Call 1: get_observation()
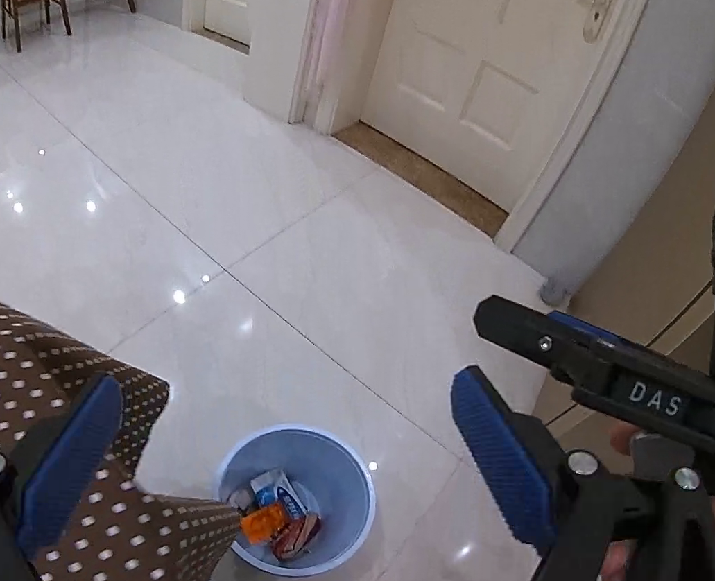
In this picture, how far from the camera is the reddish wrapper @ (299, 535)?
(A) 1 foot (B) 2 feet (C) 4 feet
(B) 2 feet
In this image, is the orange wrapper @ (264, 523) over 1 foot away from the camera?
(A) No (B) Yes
(B) Yes
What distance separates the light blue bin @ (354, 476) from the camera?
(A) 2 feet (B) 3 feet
(A) 2 feet
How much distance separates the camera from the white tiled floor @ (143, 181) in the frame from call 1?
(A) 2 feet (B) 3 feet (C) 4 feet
(C) 4 feet
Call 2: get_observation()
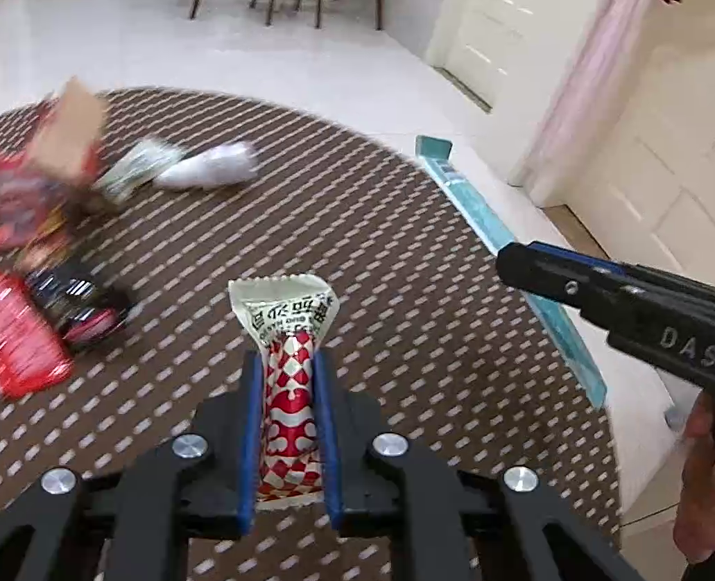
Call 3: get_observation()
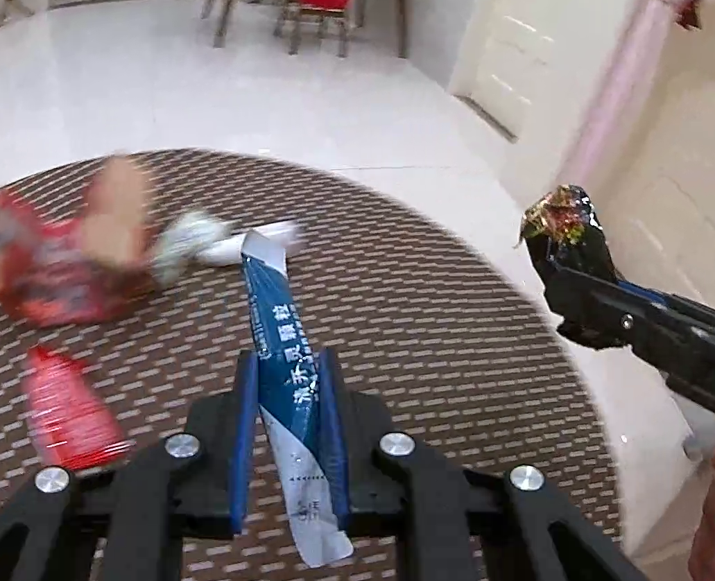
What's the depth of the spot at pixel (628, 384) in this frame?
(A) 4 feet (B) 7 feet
(A) 4 feet
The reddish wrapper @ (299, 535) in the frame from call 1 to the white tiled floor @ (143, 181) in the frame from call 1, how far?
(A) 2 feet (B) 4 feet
(B) 4 feet
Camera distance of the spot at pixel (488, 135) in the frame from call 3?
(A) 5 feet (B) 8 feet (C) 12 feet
(B) 8 feet
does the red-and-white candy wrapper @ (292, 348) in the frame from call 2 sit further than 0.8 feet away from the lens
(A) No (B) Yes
(A) No
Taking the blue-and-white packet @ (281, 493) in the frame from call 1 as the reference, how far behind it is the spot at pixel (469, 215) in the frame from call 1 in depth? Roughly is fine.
3 feet
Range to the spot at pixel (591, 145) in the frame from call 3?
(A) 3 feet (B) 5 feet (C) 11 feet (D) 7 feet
(B) 5 feet
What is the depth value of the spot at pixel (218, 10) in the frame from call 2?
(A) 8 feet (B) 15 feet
(A) 8 feet
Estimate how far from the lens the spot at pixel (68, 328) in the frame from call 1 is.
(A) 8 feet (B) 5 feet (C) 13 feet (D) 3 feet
(D) 3 feet
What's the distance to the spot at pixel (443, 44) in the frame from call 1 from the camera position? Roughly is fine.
5 feet
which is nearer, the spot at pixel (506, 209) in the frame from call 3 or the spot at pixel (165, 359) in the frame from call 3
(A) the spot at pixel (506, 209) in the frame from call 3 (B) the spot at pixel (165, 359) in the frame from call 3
(B) the spot at pixel (165, 359) in the frame from call 3
